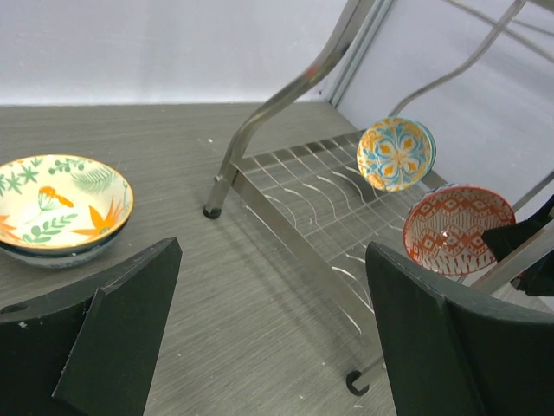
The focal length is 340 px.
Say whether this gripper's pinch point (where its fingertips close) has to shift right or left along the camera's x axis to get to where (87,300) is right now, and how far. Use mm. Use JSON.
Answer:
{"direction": "left", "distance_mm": 43}

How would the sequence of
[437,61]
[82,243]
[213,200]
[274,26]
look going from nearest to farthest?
[82,243] < [213,200] < [274,26] < [437,61]

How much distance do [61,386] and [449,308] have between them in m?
0.09

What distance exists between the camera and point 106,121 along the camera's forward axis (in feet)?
1.62

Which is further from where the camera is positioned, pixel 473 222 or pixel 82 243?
pixel 473 222

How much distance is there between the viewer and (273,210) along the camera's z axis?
0.38 m

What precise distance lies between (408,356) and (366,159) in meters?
0.52

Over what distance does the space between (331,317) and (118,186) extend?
277 millimetres

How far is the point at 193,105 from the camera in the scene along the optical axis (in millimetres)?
611

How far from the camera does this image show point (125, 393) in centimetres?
9.7

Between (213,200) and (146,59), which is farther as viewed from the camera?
(146,59)

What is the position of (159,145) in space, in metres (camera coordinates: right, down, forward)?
(-0.175, -0.095, 0.503)

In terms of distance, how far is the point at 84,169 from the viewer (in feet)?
1.13

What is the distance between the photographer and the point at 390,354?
0.386ft

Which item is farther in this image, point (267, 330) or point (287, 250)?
point (287, 250)

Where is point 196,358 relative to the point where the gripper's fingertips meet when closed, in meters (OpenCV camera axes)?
(-0.072, 0.121, 0.163)

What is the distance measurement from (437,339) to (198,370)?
272 millimetres

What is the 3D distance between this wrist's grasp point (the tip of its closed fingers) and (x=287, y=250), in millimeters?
301

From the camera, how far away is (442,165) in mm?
731

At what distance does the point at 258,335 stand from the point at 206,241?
129 millimetres

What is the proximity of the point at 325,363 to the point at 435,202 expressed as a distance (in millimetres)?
219

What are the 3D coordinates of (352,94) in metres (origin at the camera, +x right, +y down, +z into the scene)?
(0.192, -0.291, 0.862)

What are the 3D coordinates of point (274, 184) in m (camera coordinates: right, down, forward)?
(-0.004, -0.039, 0.536)

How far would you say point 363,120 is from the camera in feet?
2.81

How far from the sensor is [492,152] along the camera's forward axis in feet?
2.15

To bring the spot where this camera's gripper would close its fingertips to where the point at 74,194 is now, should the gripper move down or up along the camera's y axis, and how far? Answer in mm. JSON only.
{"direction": "up", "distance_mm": 32}

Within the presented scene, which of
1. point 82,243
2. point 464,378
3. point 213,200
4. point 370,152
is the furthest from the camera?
point 370,152
